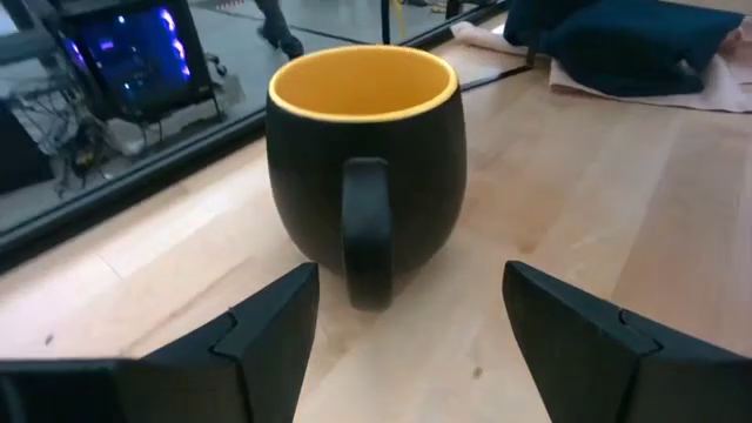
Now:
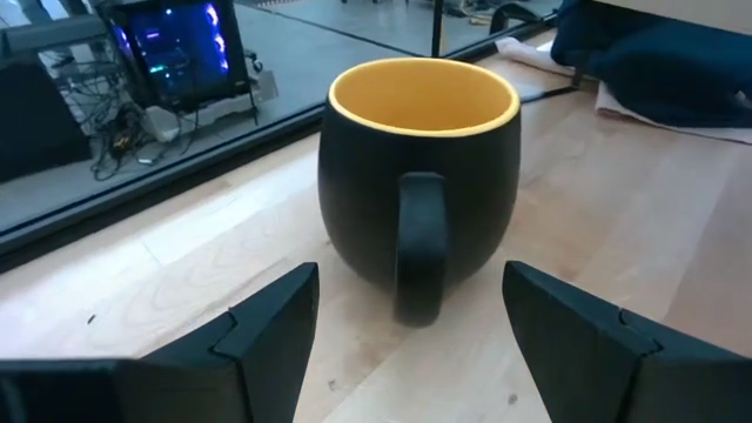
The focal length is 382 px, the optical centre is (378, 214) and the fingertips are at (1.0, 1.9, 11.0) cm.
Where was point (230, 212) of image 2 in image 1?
[191, 217]
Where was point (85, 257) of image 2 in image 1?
[42, 276]
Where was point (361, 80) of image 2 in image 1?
[301, 72]
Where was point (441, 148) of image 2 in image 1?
[381, 132]
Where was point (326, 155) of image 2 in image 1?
[272, 150]
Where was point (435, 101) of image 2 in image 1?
[380, 88]
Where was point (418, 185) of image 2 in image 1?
[361, 171]
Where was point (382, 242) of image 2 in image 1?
[335, 232]
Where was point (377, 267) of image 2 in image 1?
[335, 258]
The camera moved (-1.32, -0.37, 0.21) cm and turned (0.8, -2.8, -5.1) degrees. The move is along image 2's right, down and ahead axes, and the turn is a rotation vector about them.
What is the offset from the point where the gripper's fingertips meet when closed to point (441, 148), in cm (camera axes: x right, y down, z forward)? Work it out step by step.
Same point in image 1: (381, 132)
Lens distortion: small
With the camera's turn undone = (381, 132) rotated by (-0.8, 2.8, 5.1) degrees = (407, 139)
Parallax in x = 407 − 441 = -34 px
Pixels from centre = 407 − 378 = 29 px
Depth = (focal length × move right − pixels from centre × move ahead) ÷ parallax = (382 × (-1.32) − 29 × 0.21) ÷ (-34) = (-504.24 − 6.09) ÷ (-34) = -510.33 ÷ (-34) = 15.0 cm
Right of the camera = (x − centre x) × depth ÷ focal length = (441 − 378) × 15.0 ÷ 382 = 2.5 cm
Down from the camera = (y − centre y) × depth ÷ focal length = (148 − 214) × 15.0 ÷ 382 = -2.6 cm
From the fingertips = (right, down, depth) − fingertips = (2.5, -2.6, 15.0) − (1.0, 1.9, 11.0) = (1.5, -4.5, 4.0) cm
Between the fingers? no
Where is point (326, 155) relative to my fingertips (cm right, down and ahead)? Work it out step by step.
Same point in image 1: (272, 150)
Lens distortion: small
With the camera's turn undone = (272, 150) rotated by (-0.8, 2.8, 5.1) degrees = (298, 148)
Parallax in x = 298 − 326 = -28 px
Pixels from centre = 298 − 378 = -80 px
Depth = (focal length × move right − pixels from centre × move ahead) ÷ parallax = (382 × (-1.32) − (-80) × 0.21) ÷ (-28) = (-504.24 − (-16.8)) ÷ (-28) = -487.44 ÷ (-28) = 17.4 cm
Right of the camera = (x − centre x) × depth ÷ focal length = (326 − 378) × 17.4 ÷ 382 = -2.4 cm
Down from the camera = (y − centre y) × depth ÷ focal length = (155 − 214) × 17.4 ÷ 382 = -2.7 cm
From the fingertips = (right, down, depth) − fingertips = (-2.4, -2.7, 17.4) − (1.0, 1.9, 11.0) = (-3.4, -4.6, 6.4) cm
Between the fingers? no
